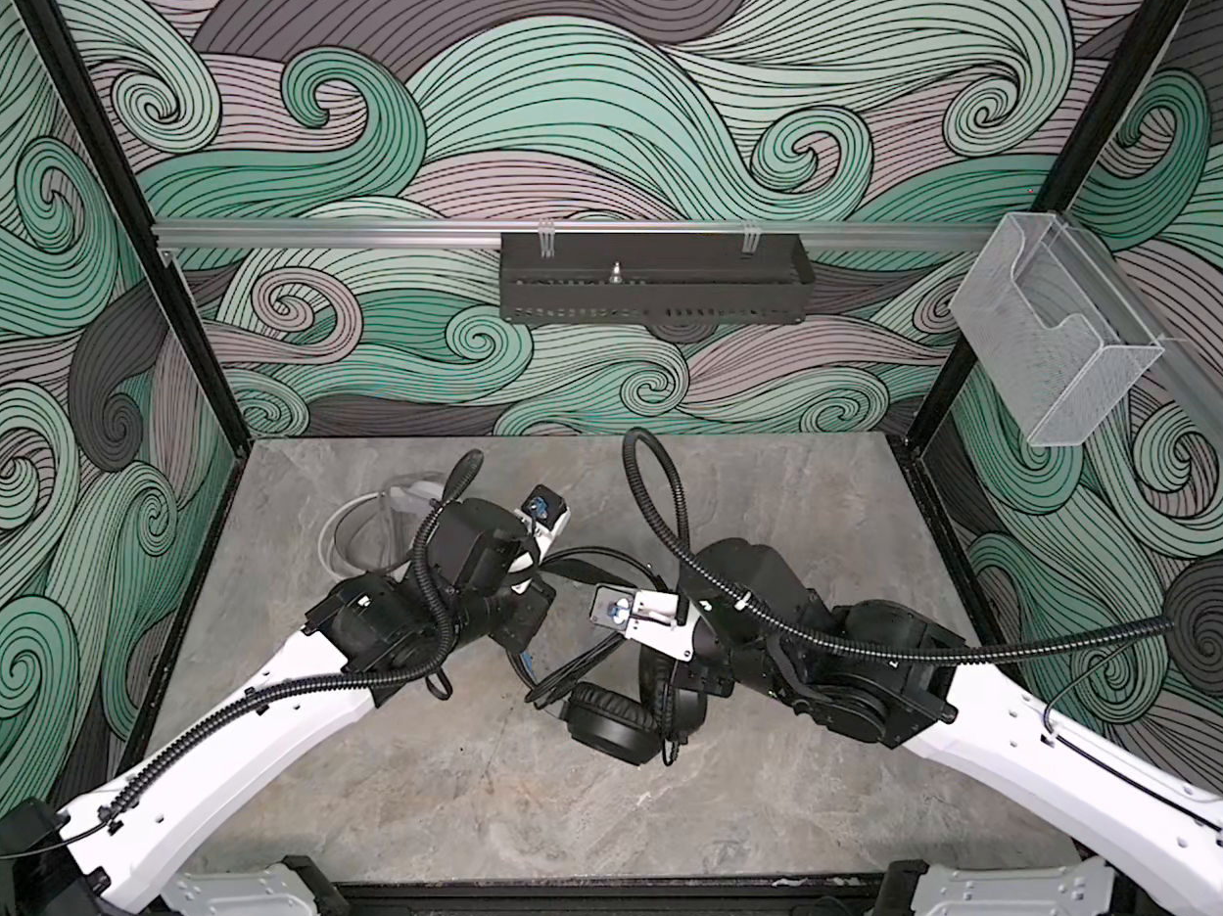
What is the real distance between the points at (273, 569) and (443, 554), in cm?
64.1
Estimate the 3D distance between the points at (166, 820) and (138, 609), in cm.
67.2
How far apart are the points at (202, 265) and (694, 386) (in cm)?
79.0
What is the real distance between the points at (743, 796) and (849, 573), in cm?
39.3
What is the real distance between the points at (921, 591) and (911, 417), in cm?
36.2
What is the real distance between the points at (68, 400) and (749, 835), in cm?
94.5
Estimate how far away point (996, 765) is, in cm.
42.9
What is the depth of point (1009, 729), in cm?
42.4
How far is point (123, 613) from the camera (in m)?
0.950
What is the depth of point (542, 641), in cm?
99.0
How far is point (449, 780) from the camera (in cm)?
86.9
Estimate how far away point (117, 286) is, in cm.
94.3
